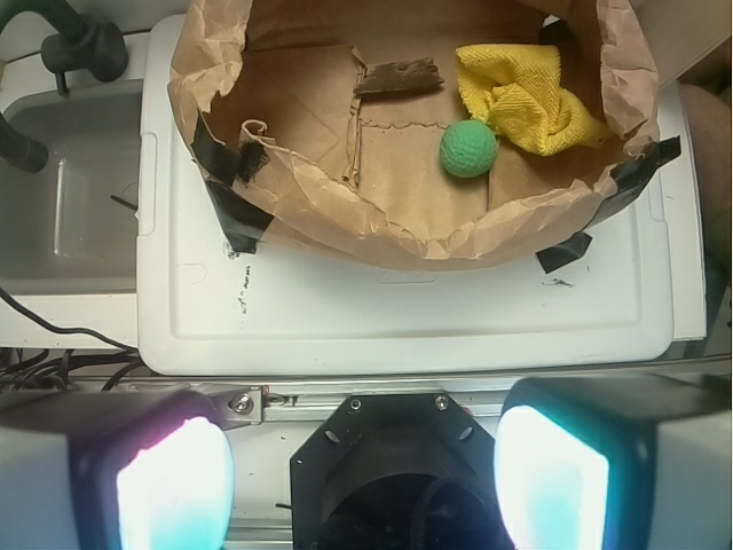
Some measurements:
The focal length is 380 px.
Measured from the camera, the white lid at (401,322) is 28 cm away.
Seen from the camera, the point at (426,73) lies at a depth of 28 cm.
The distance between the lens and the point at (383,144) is 29 cm.
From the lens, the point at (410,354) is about 28 cm away.
